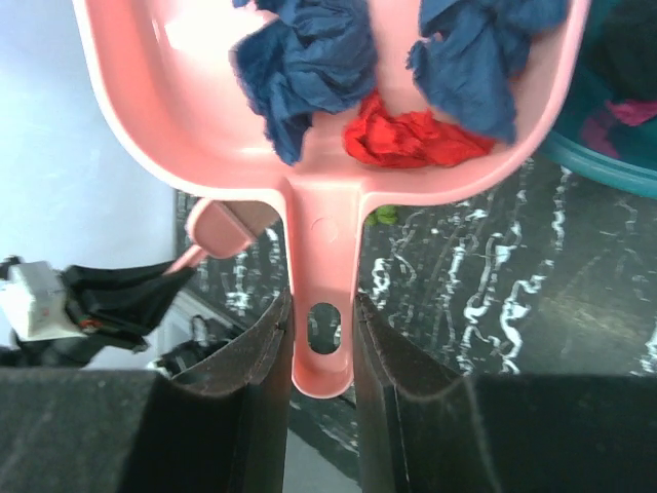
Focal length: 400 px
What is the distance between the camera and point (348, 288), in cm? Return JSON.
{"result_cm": 14.4}
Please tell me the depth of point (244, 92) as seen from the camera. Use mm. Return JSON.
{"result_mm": 128}
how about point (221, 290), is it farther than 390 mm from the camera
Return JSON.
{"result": true}
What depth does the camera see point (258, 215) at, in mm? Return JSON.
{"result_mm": 476}
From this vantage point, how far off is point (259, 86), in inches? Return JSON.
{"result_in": 5.0}
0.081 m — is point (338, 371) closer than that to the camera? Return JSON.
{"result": false}
